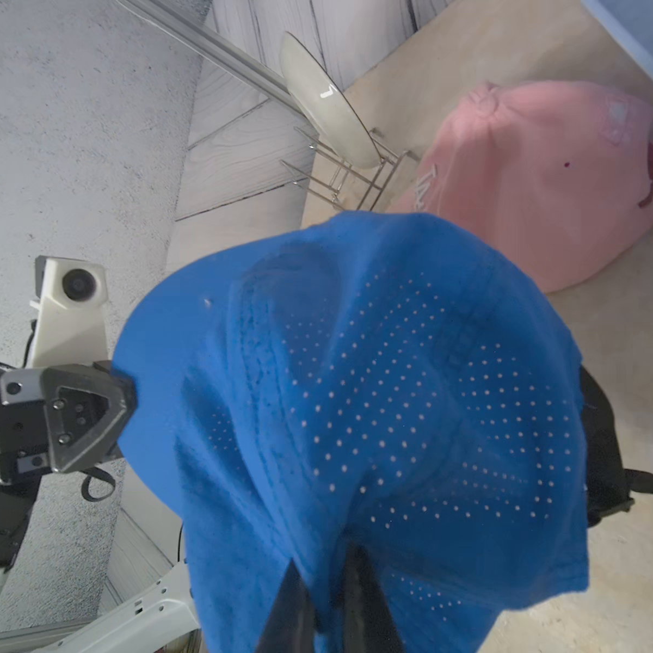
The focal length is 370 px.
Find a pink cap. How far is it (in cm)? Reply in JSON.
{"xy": [544, 174], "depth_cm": 24.8}
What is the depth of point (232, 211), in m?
0.687
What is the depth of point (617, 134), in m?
0.231
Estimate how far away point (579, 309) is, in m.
0.290
